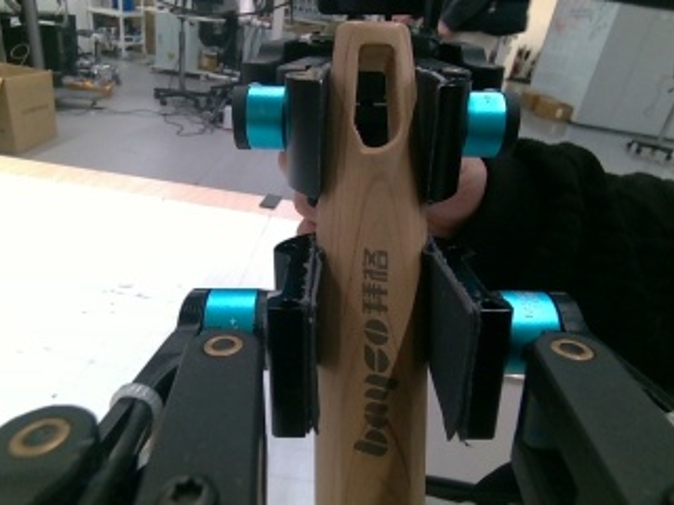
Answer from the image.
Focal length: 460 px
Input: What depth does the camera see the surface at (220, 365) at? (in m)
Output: 0.06m.
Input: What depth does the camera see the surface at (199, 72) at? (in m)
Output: 3.79m.
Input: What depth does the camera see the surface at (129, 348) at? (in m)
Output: 0.31m.
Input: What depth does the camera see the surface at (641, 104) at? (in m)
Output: 4.20m.
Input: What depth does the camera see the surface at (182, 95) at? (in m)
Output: 3.51m.
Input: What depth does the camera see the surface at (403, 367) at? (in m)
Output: 0.08m.
